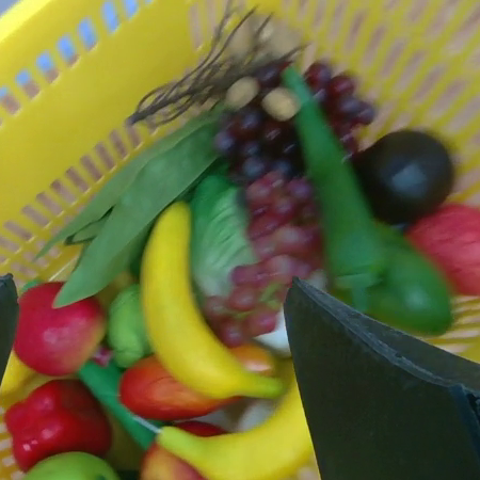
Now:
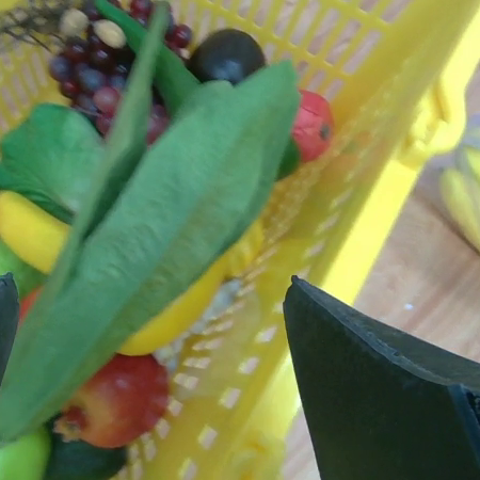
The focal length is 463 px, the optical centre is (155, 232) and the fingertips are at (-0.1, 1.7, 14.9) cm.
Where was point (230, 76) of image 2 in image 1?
[409, 184]
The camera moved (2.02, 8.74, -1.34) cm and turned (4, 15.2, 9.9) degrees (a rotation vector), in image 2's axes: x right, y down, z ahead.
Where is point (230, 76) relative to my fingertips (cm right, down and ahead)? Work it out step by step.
Same point in image 1: (409, 184)
Lens distortion: small
Corrected for the turn = (409, 184) rotated by (-4, -15.2, -9.9) degrees = (258, 191)
Parallax in y = 191 - 76 = 115 px
Pixels from centre = 191 - 232 = -41 px
Depth = (focal length * move down - pixels from centre * move ahead) / parallax = (463 * 8.74 - (-41) * (-1.34)) / 115 = (4046.62 - 54.94) / 115 = 3991.68 / 115 = 34.7 cm
Right of the camera = (x - centre x) * depth / focal length = (230 - 155) * 34.7 / 463 = 5.6 cm
Down from the camera = (y - centre y) * depth / focal length = (76 - 232) * 34.7 / 463 = -11.7 cm
Offset = (right, down, depth) - fingertips = (5.6, -11.7, 34.7) - (-0.1, 1.7, 14.9) = (5.7, -13.4, 19.8) cm
Is that point where the fingertips would close? no
